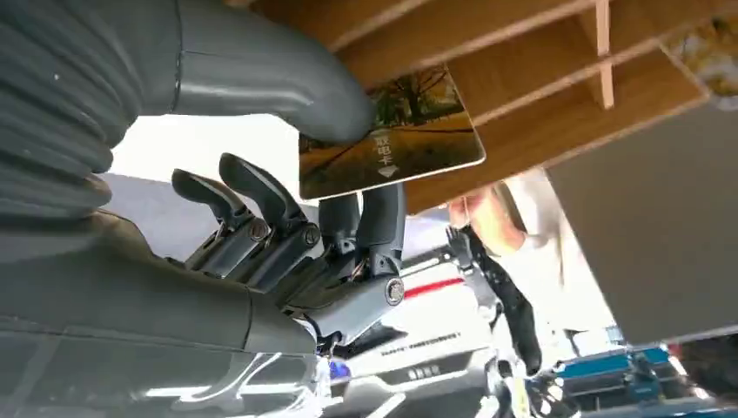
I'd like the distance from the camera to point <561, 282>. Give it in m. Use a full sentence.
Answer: The camera is separated from point <561, 282> by 0.790 m.
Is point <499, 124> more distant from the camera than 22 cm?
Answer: no
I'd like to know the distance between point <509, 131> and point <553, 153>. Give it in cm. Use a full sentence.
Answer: As the crow flies, point <509, 131> to point <553, 153> is 2.1 cm.
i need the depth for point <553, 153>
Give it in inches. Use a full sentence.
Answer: From the lens, point <553, 153> is about 6.2 in away.
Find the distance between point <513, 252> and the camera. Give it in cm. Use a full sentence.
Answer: The distance from the camera to point <513, 252> is 77.1 cm.
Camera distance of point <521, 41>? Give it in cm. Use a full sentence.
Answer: Point <521, 41> is at a depth of 14.8 cm.
